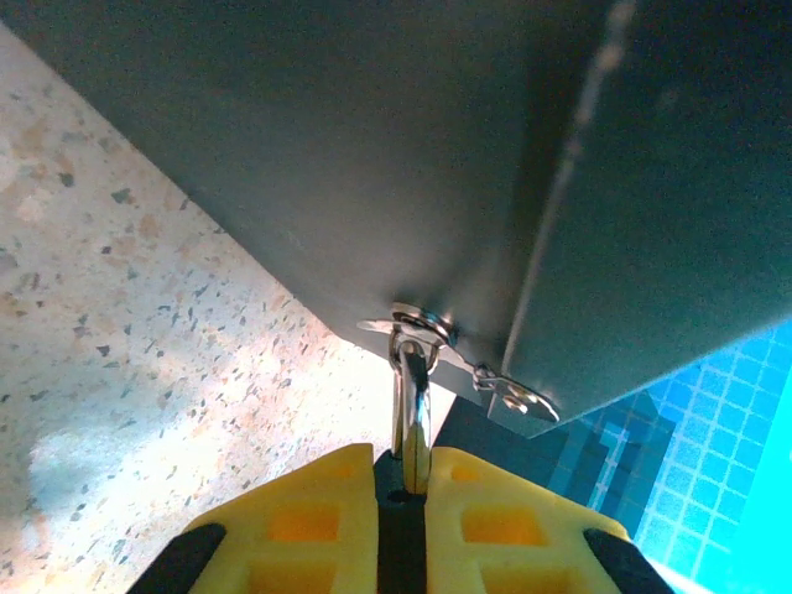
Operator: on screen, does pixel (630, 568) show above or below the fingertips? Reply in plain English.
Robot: Pixel (630, 568) appears below the fingertips in the photo.
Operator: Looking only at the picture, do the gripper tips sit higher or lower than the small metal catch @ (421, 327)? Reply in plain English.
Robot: The gripper tips are lower in the picture.
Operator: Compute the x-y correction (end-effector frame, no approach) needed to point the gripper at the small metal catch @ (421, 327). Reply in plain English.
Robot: About 0.003 metres right and 0.032 metres up.
